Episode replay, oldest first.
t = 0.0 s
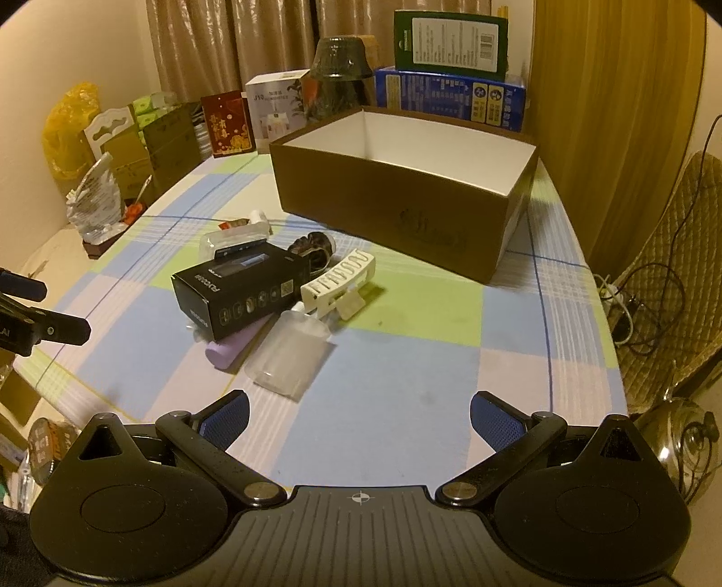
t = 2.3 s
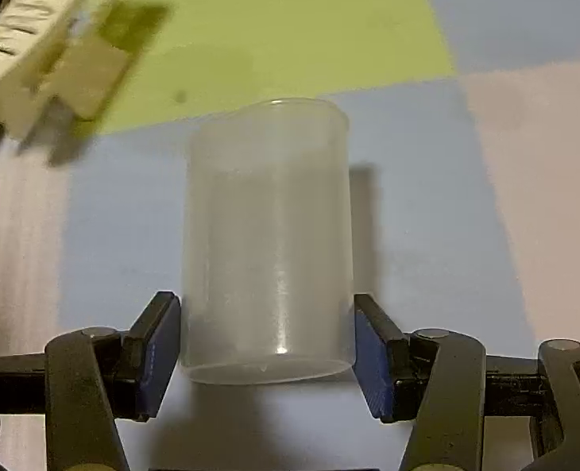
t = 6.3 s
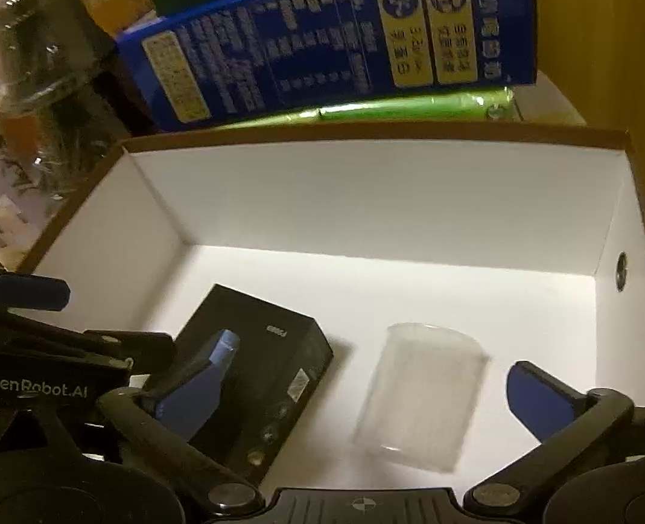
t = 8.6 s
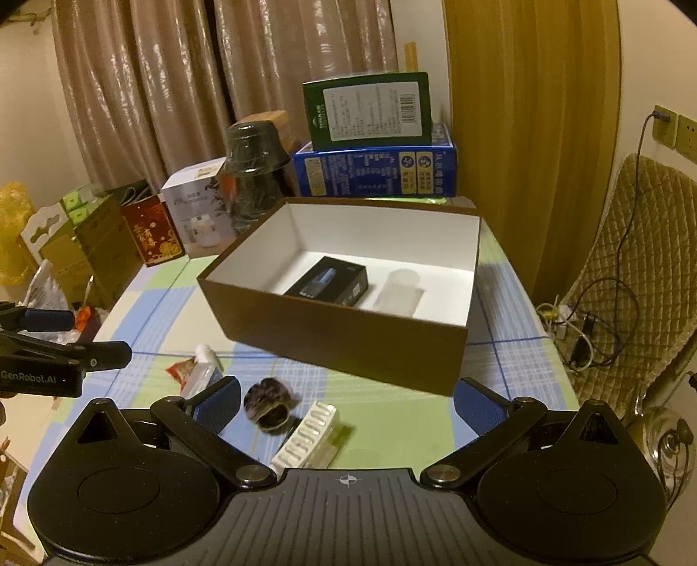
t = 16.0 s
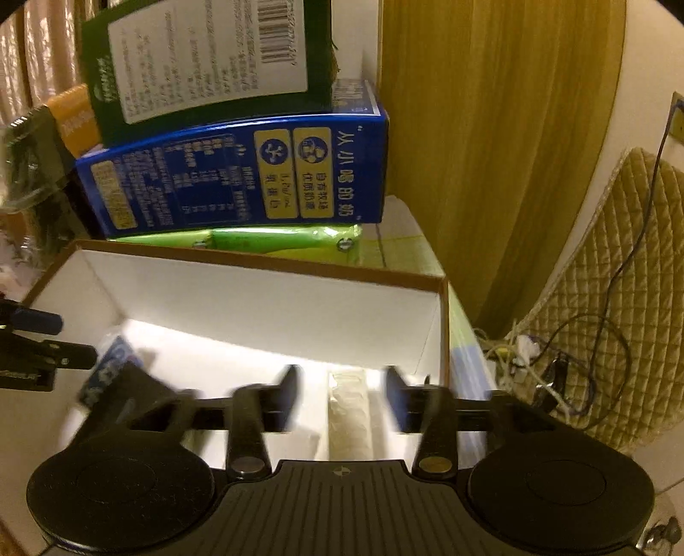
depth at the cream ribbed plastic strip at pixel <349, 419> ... 0.20 metres
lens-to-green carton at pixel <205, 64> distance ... 0.16 metres
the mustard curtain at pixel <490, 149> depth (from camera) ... 0.44 metres
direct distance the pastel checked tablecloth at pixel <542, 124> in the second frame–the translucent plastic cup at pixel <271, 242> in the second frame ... 0.12 metres
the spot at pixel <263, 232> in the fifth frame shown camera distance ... 0.26 metres
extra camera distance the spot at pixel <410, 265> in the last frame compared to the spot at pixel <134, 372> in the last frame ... 0.15 metres
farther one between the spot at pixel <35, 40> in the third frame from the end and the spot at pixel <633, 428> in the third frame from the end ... the spot at pixel <35, 40> in the third frame from the end
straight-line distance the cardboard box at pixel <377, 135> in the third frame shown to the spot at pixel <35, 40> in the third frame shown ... 0.26 metres
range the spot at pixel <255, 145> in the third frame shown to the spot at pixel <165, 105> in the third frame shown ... 0.10 metres
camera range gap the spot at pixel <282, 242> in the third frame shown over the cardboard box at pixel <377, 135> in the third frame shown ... 0.10 metres
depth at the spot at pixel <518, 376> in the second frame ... 0.09 metres
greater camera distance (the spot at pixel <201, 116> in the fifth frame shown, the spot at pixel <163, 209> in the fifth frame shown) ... the spot at pixel <163, 209> in the fifth frame shown
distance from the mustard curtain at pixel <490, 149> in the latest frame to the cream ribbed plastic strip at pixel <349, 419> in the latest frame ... 0.47 metres
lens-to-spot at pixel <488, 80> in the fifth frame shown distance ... 0.36 metres
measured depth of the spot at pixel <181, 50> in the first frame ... 1.30 metres
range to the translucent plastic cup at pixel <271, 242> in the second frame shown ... 0.13 metres
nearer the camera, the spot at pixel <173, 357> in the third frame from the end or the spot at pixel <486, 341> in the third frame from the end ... the spot at pixel <173, 357> in the third frame from the end
